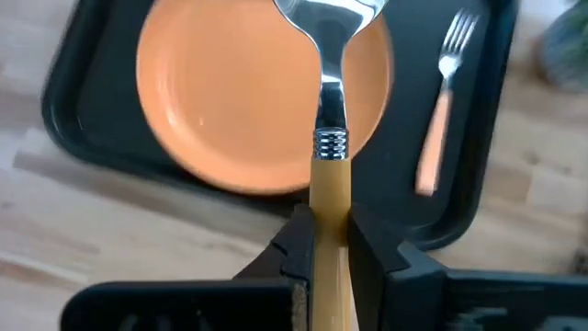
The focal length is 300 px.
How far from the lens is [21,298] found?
295 mm

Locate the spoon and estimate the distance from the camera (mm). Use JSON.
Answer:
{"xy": [328, 92], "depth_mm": 98}

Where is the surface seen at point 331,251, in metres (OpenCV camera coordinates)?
(0.010, 0.028, 0.095)

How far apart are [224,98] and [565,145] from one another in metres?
0.390

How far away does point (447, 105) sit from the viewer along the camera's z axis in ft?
1.059

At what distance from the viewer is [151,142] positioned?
31.5 centimetres

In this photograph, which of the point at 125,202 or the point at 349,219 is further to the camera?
the point at 125,202

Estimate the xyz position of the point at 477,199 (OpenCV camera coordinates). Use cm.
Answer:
(18.3, 3.5, 30.4)

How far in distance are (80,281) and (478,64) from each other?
49.2 centimetres

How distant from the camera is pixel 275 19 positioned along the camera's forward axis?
1.081 ft

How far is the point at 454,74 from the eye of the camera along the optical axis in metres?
0.336

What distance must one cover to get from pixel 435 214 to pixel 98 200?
358mm

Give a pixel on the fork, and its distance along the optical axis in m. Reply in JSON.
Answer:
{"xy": [439, 109], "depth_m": 0.319}

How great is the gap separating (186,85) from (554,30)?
404 mm

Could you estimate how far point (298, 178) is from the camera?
0.956 ft

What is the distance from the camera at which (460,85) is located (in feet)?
1.104

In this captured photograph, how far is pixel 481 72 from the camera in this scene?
0.337 metres

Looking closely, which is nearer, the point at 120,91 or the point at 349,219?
the point at 349,219
